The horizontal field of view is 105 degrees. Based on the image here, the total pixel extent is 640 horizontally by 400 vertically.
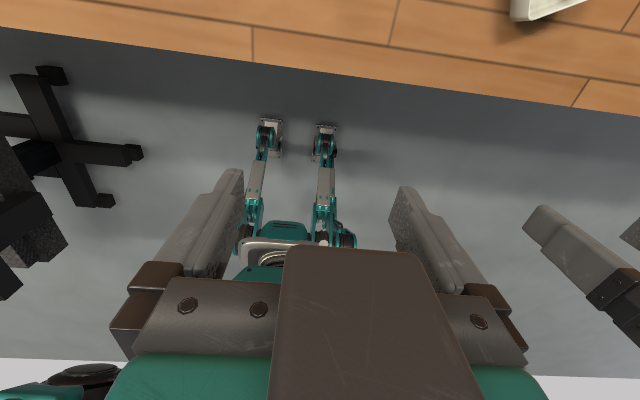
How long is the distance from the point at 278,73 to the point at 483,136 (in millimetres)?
1098

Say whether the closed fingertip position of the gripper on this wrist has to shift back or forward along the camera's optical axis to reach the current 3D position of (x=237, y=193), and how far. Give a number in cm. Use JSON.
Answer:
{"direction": "back", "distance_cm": 2.4}

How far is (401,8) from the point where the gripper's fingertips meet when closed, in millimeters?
393

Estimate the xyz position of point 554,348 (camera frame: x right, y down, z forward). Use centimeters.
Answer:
(249.6, 158.0, 264.8)

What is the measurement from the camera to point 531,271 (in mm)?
1939

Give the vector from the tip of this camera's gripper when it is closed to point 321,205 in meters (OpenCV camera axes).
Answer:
(0.004, 0.018, 0.549)

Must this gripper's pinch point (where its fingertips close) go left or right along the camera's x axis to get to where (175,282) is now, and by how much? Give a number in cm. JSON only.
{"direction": "left", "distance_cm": 4.0}

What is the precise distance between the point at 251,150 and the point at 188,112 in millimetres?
341

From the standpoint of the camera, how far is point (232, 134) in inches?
50.48

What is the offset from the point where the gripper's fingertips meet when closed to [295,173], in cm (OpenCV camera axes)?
(-14.0, -14.9, 125.8)

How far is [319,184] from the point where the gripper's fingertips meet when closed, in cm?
58.8

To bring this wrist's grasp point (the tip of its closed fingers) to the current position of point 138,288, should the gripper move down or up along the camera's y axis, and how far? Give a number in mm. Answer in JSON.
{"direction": "down", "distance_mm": 29}

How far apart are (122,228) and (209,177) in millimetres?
744

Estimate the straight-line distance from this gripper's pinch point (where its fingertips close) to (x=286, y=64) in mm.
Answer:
356

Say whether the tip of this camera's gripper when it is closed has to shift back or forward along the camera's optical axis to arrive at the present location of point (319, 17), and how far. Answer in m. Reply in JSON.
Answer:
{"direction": "forward", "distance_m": 0.232}

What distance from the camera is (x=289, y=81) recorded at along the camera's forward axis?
115.0cm

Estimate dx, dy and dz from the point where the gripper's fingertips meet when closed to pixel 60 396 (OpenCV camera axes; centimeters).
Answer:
(-27.0, 20.6, 10.0)

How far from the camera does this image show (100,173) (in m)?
1.388

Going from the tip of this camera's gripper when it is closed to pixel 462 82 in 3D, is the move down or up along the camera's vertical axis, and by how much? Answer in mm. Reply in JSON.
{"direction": "up", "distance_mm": 209}

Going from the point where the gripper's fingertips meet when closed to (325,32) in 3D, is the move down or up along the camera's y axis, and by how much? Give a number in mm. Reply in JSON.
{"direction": "up", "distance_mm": 268}
